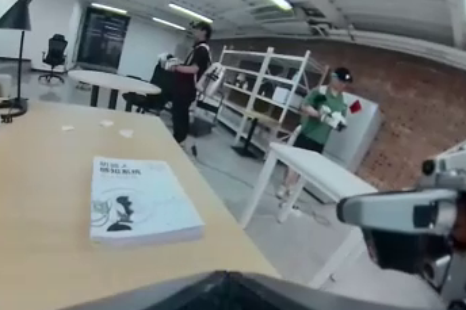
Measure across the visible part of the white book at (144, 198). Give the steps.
Physical size ≈ 19.2 cm
Edge pixels: (91, 198), (188, 198)
Size in the image = 188 − 91 = 97 px
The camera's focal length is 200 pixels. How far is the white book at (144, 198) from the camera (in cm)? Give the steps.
Depth = focal length × physical size / size in the image = 200 × 19.2 / 97 = 39.6 cm
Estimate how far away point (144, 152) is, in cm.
61.7
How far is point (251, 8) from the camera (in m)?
3.62
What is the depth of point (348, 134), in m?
2.35
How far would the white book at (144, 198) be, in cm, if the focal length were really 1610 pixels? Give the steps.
Depth = focal length × physical size / size in the image = 1610 × 19.2 / 97 = 318.7 cm
